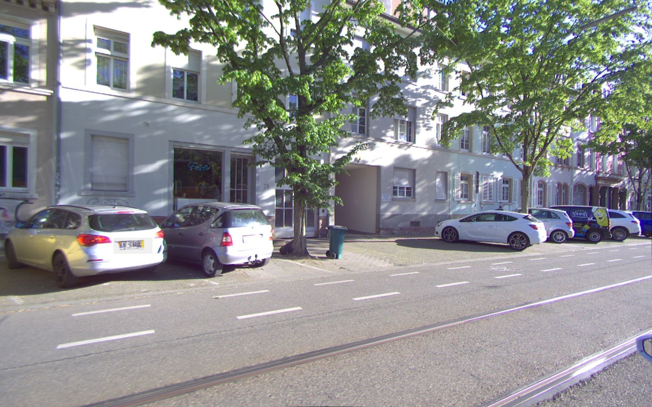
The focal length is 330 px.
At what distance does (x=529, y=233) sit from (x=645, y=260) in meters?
3.53

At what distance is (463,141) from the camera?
21398mm

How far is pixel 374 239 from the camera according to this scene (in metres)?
14.0

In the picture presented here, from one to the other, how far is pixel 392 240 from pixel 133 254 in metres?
9.81

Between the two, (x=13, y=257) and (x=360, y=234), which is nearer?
(x=13, y=257)

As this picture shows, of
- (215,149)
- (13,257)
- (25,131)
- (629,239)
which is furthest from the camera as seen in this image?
(629,239)

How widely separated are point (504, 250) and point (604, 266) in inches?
134

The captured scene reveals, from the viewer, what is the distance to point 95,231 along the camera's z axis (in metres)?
6.10

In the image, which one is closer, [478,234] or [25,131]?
[25,131]

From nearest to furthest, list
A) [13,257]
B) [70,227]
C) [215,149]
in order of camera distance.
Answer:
[70,227] < [13,257] < [215,149]

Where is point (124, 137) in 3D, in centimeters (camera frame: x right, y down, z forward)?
(-708, -227, 1162)

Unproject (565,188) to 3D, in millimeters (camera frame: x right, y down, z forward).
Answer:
(19306, -1367, 27264)

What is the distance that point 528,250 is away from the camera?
12.5 m

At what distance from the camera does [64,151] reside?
1068 centimetres

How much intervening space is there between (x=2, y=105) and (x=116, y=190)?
146 inches

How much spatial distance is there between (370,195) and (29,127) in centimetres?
1385

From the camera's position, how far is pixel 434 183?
1951 cm

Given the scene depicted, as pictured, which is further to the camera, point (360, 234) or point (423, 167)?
point (423, 167)

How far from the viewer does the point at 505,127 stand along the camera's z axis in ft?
43.1

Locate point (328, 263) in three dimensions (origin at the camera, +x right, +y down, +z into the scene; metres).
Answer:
(-0.01, 1.45, 8.81)

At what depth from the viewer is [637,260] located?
9.92 meters

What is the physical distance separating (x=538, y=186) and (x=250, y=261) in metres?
25.0

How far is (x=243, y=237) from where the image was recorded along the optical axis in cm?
760
